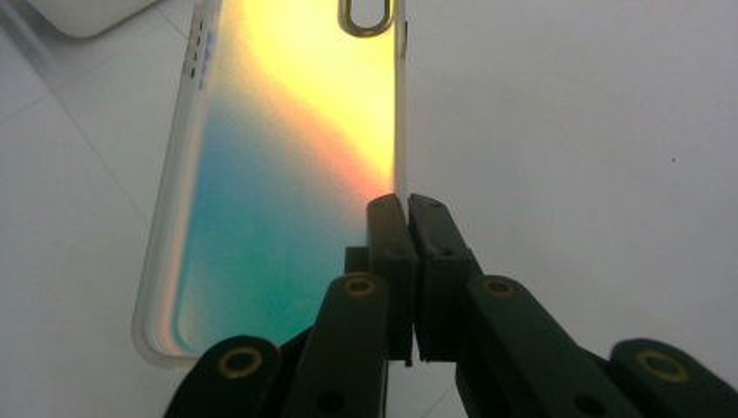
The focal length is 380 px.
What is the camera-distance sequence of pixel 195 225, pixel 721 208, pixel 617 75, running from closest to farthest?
pixel 195 225 → pixel 721 208 → pixel 617 75

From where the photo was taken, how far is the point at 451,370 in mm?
173

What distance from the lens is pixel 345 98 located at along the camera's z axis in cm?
11.2

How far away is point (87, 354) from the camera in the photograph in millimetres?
186

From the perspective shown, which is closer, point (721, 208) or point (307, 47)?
point (307, 47)

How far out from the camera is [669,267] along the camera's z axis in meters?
0.185

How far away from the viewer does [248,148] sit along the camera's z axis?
10.5 cm

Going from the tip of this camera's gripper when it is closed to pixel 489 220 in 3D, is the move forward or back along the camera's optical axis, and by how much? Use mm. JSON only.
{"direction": "forward", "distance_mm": 88}

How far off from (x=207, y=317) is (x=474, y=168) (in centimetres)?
16.3

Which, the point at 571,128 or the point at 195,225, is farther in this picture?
the point at 571,128

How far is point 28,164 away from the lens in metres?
0.233

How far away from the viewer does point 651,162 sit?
0.207 m

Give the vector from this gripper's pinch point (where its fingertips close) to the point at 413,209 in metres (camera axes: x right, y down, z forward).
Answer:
(0.003, -0.006, -0.016)

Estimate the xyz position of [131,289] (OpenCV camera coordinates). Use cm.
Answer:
(-12.5, 4.3, 19.8)

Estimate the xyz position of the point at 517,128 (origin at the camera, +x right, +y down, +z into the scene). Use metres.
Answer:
(0.088, -0.047, 0.221)

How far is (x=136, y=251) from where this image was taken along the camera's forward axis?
20.6 centimetres

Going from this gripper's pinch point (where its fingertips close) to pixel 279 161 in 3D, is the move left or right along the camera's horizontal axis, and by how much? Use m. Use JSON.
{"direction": "left", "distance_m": 0.034}

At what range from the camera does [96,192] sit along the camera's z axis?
0.222 metres

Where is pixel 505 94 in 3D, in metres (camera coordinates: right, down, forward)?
(0.084, -0.070, 0.231)

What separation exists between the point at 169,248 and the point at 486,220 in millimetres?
154

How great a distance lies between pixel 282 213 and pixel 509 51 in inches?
8.24

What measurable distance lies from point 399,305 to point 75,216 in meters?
0.225

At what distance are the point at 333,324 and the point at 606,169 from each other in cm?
20.5

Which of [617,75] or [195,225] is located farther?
[617,75]

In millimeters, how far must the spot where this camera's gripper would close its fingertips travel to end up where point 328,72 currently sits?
52

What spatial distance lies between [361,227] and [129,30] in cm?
27.5

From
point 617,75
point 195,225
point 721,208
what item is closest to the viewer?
point 195,225
